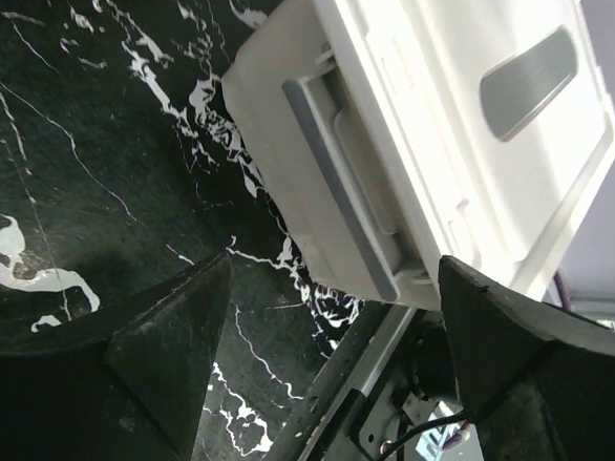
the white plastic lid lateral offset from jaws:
Right 0.059 meters.
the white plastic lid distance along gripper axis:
0.090 meters.
